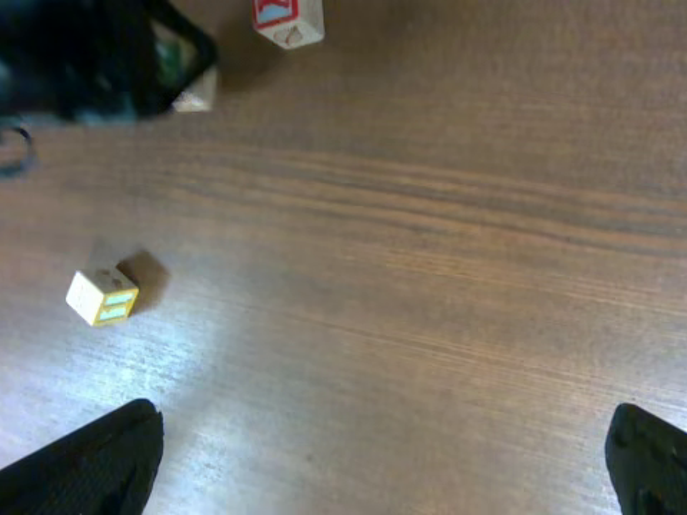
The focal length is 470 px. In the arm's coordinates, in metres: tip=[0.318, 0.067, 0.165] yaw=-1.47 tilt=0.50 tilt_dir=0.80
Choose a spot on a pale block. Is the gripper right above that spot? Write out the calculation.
Pale block: at (102, 295)
Where the gripper would land: (488, 302)
Error right in the image ≈ -0.263 m
Error up in the image ≈ -0.008 m
Image right, in the arm's axes = (cos(yaw), sin(yaw)) = (cos(-1.47), sin(-1.47)) = (0.101, -0.995)
Image up, in the arm's axes = (-sin(yaw), cos(yaw)) = (0.995, 0.101)
Move = error right × image right + error up × image up = -0.263 × (0.101, -0.995) + (-0.008) × (0.995, 0.101) = (-0.035, 0.261) m
Goal = tip + move = (0.318, 0.067) + (-0.035, 0.261) = (0.283, 0.328) m
Distance to move = √((-0.035)² + 0.261²) = 0.263 m
Lined up (within 0.02 m)? 0.263 ≥ 0.02, so no
